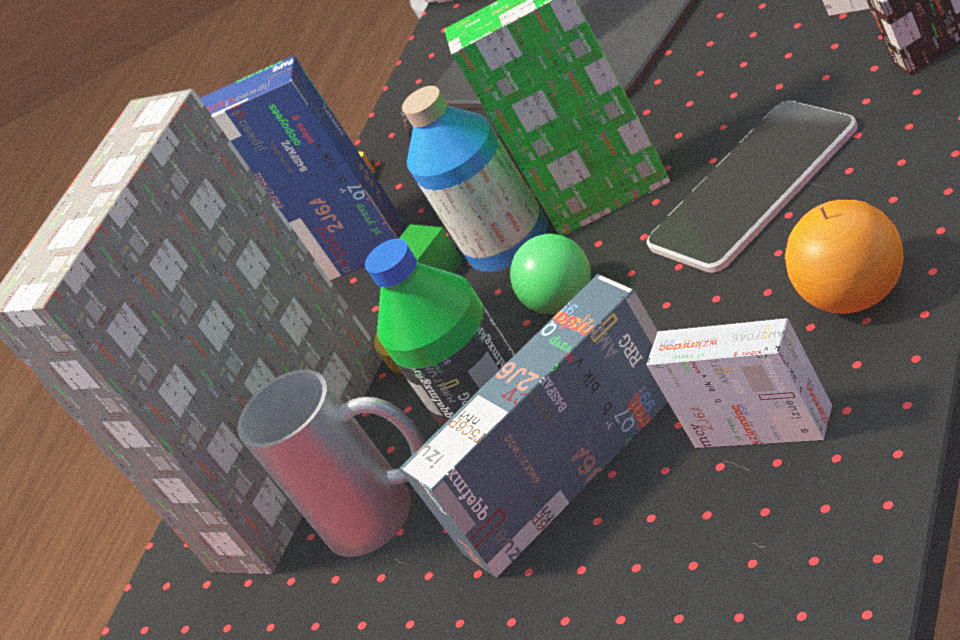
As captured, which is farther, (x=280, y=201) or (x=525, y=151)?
(x=280, y=201)

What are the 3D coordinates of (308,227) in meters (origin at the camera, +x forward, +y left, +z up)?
(1.389, 0.136, 0.073)

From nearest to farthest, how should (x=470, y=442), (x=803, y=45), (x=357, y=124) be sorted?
(x=470, y=442) → (x=803, y=45) → (x=357, y=124)

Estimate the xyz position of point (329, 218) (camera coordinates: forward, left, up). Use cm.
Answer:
(138.4, 11.9, 8.0)

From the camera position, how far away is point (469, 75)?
4.022ft

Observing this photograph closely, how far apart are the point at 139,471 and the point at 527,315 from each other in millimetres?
301

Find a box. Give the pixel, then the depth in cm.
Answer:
(307, 165), 135.1 cm

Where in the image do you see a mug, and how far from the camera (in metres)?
[329,459], 1.119 metres

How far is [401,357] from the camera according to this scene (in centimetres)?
111.3

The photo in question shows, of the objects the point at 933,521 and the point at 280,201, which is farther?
the point at 280,201

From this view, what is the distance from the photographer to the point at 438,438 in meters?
1.07

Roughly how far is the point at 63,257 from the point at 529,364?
294 millimetres

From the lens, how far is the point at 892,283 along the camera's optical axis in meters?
1.09

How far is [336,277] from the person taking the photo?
1422 millimetres

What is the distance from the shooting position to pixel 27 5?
3.91 meters

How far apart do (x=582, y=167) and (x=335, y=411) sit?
29.0cm

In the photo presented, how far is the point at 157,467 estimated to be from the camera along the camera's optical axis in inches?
44.93

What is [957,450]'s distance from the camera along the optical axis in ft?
3.34

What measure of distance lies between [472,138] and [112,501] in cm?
169.1
